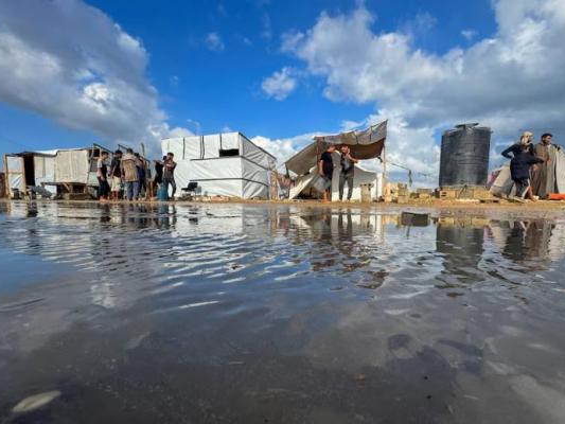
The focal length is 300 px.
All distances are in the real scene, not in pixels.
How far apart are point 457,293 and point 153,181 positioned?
1719cm

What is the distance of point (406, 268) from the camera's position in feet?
5.60

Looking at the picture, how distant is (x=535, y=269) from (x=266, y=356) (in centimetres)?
172

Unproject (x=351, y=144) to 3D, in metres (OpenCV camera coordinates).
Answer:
(3.19, -3.10, 13.90)

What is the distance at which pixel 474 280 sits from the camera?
1.47 meters

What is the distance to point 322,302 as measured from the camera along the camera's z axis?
119 cm

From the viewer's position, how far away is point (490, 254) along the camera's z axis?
2086 millimetres

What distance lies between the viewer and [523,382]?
0.67 metres

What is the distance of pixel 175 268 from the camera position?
174cm

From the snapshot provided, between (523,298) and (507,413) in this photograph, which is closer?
(507,413)

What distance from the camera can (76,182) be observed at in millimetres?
19725

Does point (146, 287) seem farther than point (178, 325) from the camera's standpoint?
Yes

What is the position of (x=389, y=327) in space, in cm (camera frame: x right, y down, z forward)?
(34, 37, 96)

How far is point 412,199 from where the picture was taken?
1251 cm

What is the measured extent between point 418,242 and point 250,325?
212cm

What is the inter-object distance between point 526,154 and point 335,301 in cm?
1027

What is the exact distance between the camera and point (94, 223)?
4139 mm

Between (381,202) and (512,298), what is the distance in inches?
435

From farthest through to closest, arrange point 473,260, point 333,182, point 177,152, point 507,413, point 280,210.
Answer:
1. point 177,152
2. point 333,182
3. point 280,210
4. point 473,260
5. point 507,413

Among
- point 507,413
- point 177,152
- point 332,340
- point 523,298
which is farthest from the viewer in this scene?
point 177,152

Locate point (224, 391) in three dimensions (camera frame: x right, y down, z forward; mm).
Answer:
(-122, 377, 642)

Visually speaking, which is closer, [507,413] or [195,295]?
[507,413]

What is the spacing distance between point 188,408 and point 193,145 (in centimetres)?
2080
